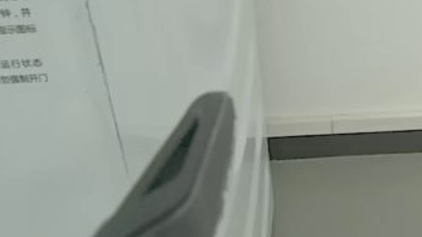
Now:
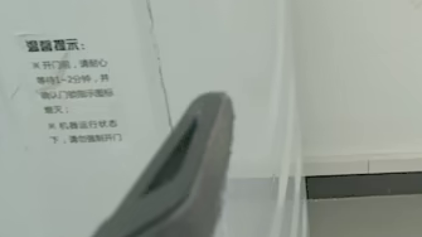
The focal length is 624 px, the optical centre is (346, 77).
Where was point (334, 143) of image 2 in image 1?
[297, 102]
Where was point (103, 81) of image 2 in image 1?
[25, 16]
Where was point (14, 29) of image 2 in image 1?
out of view
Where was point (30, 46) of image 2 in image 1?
out of view
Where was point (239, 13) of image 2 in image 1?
out of view
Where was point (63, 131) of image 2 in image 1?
out of view
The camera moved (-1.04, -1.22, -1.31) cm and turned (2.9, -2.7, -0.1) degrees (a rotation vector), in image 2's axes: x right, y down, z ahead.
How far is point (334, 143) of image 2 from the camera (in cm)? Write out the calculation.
Match in image 1: (297, 102)
Lens distortion: small
Corrected for the turn = (297, 102) rotated by (-2.9, 2.7, 0.1) degrees = (326, 134)
Parallax in y = 134 - 143 = -9 px, too small to triangulate
Depth ≈ 97.7 cm
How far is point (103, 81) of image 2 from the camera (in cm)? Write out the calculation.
Match in image 1: (25, 16)
Lens distortion: small
Corrected for the turn = (25, 16) rotated by (-2.9, 2.7, 0.1) degrees = (62, 48)
Parallax in x = 62 - 103 = -41 px
Pixels from centre = 62 - 346 = -284 px
Depth = (focal length * move right - pixels from centre * move ahead) / parallax = (624 * (-1.04) - (-284) * (-1.31)) / (-41) = (-648.96 - 372.04) / (-41) = -1021 / (-41) = 24.9 cm
